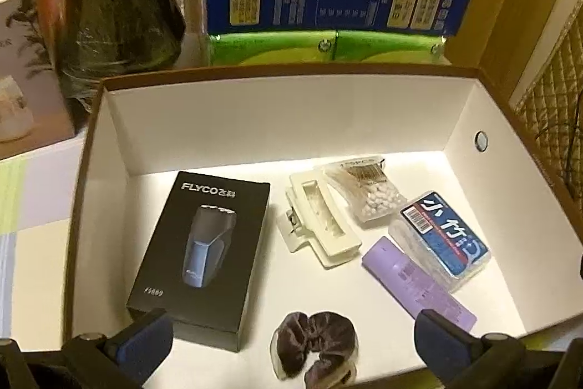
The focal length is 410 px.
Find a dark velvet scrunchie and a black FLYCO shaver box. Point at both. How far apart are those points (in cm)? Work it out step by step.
Dark velvet scrunchie: pixel (317, 349), depth ≈ 27.5 cm
Black FLYCO shaver box: pixel (203, 255), depth ≈ 29.0 cm
Gap in the image plane ≈ 10.3 cm
Depth gap = 29.0 - 27.5 = 1.5 cm
Distance = √(gap in the image plane² + depth gap²) = √(10.3² + 1.5²) = 10.4 cm
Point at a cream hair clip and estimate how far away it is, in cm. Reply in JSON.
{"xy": [319, 222], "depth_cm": 34.3}
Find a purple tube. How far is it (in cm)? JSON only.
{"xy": [419, 286], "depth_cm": 31.8}
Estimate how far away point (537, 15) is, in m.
0.765
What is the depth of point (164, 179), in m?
0.384
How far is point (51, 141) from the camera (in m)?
0.393
